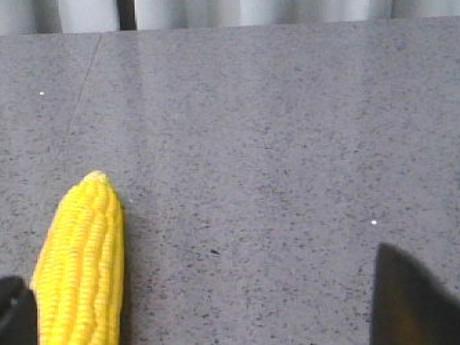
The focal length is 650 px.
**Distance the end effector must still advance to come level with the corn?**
Approx. 183 millimeters

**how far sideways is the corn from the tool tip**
64 millimeters left

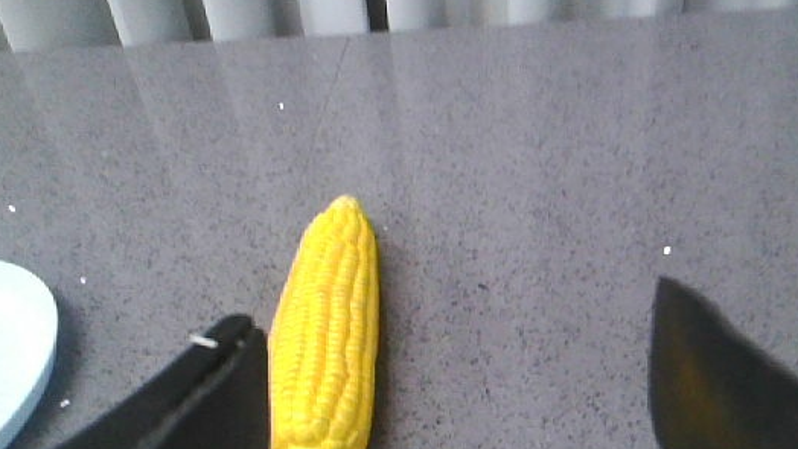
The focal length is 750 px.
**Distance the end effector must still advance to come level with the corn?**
Approx. 175 millimeters

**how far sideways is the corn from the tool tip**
58 millimeters left

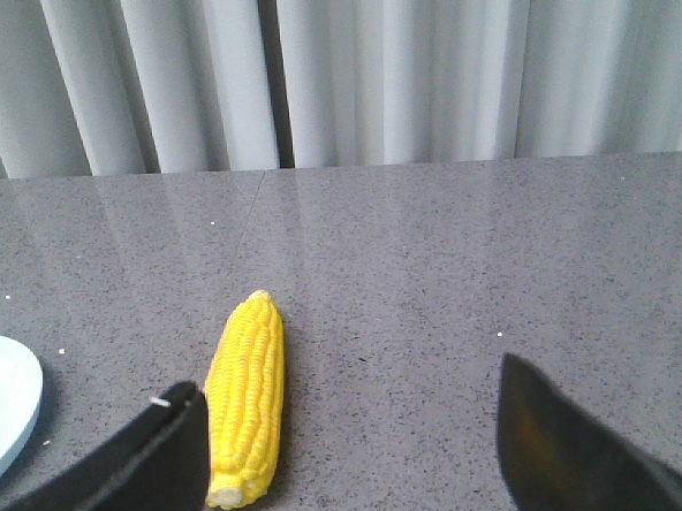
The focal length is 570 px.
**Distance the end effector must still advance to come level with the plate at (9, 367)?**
Approx. 254 millimeters

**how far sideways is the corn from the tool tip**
64 millimeters left

